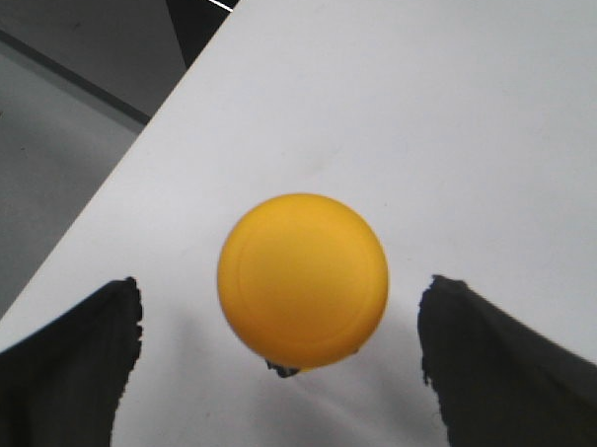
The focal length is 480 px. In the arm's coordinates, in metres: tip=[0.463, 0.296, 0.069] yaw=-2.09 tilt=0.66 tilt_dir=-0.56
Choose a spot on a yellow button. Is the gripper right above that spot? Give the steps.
Yellow button: pixel (304, 275)
Spot straight below the gripper: (280, 339)
Offset right in the picture ≈ 0.004 m
Offset up in the picture ≈ 0.013 m
Picture right, in the arm's axes = (cos(yaw), sin(yaw)) = (cos(-2.09), sin(-2.09)) = (-0.496, -0.868)
Picture up, in the arm's axes = (-sin(yaw), cos(yaw)) = (0.868, -0.496)
Move = offset right × picture right + offset up × picture up = 0.004 × (-0.496, -0.868) + 0.013 × (0.868, -0.496) = (0.009, -0.010) m
Target = tip + move = (0.463, 0.296) + (0.009, -0.010) = (0.472, 0.286) m
Distance to move = √(0.009² + (-0.010)²) = 0.013 m
Lined up (within 0.02 m)? 0.013 < 0.02, so yes
